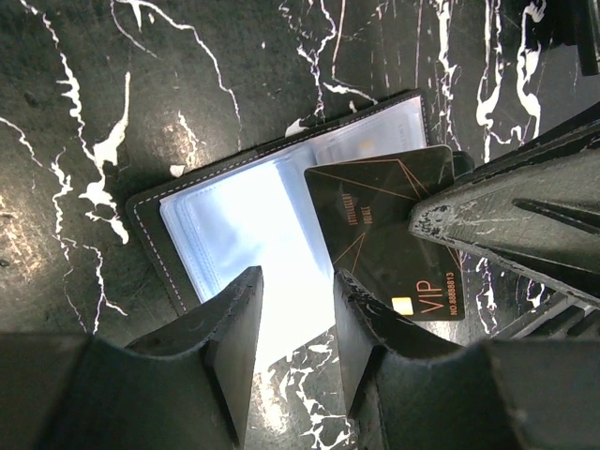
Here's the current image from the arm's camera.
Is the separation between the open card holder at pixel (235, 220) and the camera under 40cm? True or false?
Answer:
True.
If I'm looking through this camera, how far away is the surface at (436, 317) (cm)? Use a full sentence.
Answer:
In camera coordinates, the surface at (436, 317) has a depth of 16.4cm.
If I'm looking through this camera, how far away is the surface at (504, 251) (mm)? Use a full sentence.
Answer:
Along the camera's viewing axis, the surface at (504, 251) is 129mm out.
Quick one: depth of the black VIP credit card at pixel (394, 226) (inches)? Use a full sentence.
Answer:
Looking through the camera, the black VIP credit card at pixel (394, 226) is about 5.7in away.
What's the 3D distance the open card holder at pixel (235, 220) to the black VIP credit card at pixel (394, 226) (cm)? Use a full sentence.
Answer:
As the crow flies, the open card holder at pixel (235, 220) to the black VIP credit card at pixel (394, 226) is 6.6cm.
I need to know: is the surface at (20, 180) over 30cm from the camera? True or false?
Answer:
False.
